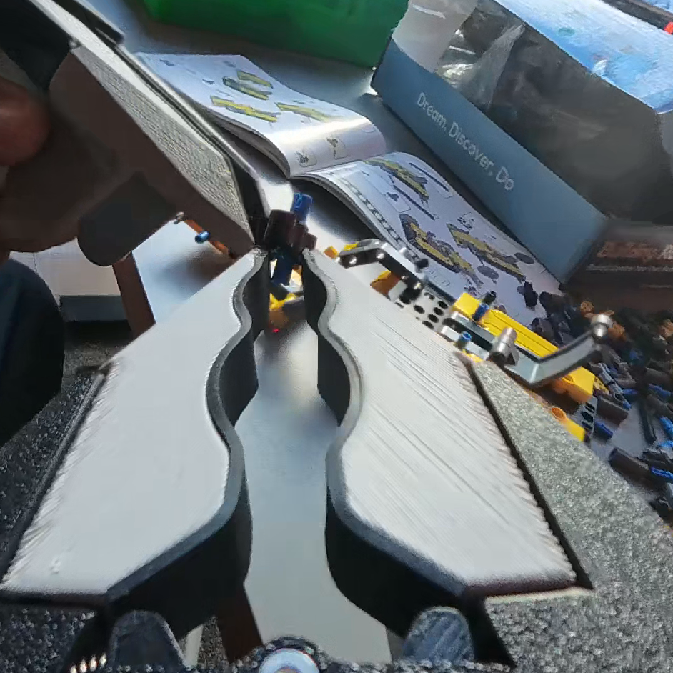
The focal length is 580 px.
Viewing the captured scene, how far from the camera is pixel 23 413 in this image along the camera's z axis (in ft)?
1.095

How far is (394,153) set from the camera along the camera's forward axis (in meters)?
0.484

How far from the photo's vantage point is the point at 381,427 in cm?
8.6

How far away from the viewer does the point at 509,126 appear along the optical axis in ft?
1.467

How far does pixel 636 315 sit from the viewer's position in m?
0.416

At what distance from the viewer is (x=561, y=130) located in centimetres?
40.6

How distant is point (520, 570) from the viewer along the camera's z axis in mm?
69

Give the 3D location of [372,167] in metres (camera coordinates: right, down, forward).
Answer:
(0.024, -0.124, 0.417)

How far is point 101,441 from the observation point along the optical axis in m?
0.080

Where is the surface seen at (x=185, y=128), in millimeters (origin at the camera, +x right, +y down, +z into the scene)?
(-39, -53, 142)

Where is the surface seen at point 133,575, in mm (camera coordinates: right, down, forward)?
(-23, 26, 64)

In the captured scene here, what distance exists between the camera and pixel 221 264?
0.961 ft
